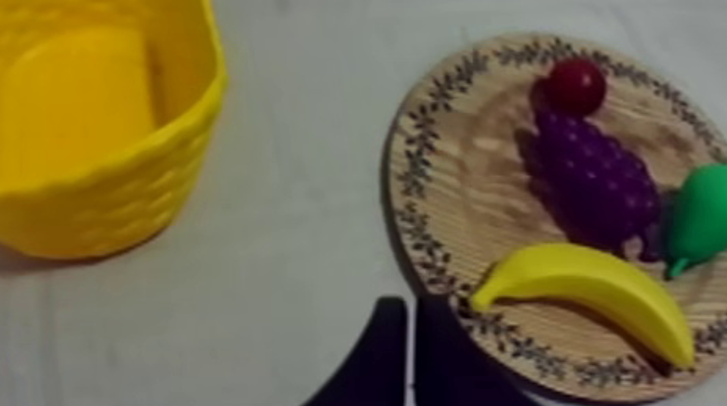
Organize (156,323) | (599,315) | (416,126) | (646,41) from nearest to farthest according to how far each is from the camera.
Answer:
(156,323) < (599,315) < (416,126) < (646,41)

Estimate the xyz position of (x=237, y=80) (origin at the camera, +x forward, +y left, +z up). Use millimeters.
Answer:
(454, 97, 93)

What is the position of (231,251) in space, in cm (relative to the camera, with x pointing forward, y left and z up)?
(38.4, 8.5, -3.1)

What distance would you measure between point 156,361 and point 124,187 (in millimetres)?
111

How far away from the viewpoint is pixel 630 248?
41.9 cm

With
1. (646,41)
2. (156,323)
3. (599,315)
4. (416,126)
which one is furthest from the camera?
(646,41)

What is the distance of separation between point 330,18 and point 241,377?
0.307 m

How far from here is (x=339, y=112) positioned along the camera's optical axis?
0.452 m

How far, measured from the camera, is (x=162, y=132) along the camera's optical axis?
0.935ft

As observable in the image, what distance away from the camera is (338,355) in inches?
14.31

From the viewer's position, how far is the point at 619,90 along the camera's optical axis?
1.636 feet

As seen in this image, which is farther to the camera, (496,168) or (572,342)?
(496,168)

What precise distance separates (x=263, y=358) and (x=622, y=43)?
445 millimetres

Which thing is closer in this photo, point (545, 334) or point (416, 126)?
point (545, 334)

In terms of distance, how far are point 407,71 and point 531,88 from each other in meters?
0.105

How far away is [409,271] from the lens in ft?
1.299

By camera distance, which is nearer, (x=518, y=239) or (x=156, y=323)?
(x=156, y=323)

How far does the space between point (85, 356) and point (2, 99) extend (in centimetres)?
21.4

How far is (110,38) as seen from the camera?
45.2cm

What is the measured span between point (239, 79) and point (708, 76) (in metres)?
0.461

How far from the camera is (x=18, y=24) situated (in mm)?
408

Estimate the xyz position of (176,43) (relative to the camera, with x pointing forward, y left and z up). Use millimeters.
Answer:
(416, 136, 115)

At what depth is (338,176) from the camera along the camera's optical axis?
1.391 feet
